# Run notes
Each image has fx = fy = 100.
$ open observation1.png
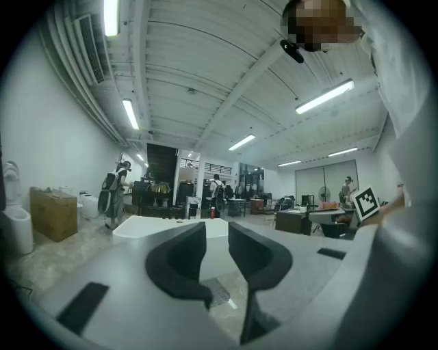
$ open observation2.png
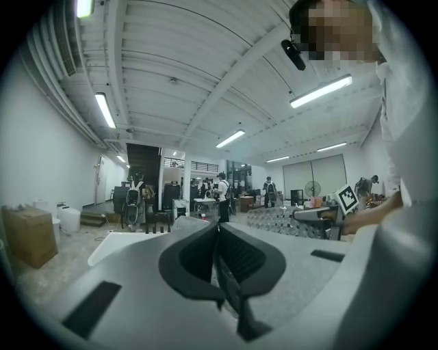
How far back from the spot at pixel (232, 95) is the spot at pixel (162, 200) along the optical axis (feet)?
5.5 ft.
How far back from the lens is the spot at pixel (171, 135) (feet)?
10.1 ft.
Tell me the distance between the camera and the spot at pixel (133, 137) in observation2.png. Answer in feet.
8.7 ft.
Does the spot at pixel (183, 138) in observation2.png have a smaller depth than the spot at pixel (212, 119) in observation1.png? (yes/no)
No.
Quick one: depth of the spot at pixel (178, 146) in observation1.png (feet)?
12.6 ft.
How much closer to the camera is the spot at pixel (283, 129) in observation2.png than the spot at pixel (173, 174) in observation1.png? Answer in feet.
5.0 ft.
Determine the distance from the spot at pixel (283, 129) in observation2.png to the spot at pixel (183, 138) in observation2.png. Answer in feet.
10.2 ft.
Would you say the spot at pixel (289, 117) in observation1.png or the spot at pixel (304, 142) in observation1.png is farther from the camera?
The spot at pixel (304, 142) in observation1.png.
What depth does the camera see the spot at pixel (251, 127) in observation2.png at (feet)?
8.9 ft.
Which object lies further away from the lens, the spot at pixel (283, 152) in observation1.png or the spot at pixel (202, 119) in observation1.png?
The spot at pixel (283, 152) in observation1.png.
